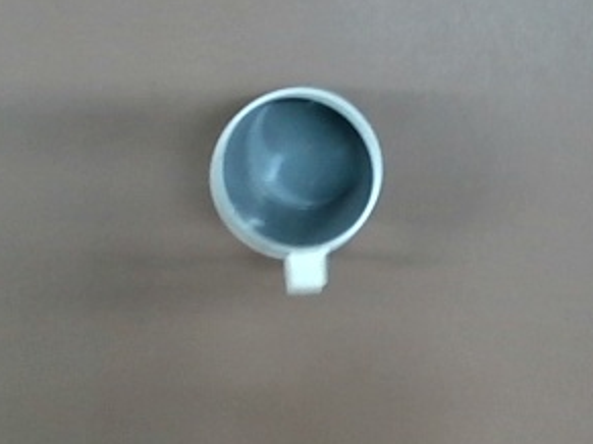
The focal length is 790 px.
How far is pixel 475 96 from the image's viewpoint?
45.9cm

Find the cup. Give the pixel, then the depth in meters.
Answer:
(294, 168), 0.469 meters

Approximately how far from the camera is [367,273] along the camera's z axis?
19.25 inches

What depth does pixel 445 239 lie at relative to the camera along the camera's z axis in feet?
1.57

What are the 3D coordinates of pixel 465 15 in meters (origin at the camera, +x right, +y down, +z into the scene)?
(0.098, -0.120, 0.449)

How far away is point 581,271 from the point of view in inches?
18.82

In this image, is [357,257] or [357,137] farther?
[357,257]

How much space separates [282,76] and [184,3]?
7.1cm

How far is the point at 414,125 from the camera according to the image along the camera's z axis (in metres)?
0.47

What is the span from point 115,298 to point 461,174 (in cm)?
22.9

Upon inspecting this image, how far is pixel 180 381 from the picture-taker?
51.5 centimetres

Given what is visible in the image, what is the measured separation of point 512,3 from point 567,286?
0.575 feet

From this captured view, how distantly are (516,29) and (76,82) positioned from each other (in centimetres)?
26.2

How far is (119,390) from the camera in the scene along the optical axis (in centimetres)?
51.9

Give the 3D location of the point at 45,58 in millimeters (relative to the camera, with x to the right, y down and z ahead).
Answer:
(-149, -98, 473)

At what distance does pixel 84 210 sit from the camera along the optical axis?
494 millimetres

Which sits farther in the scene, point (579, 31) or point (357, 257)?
point (357, 257)

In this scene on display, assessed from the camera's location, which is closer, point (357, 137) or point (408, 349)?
point (357, 137)
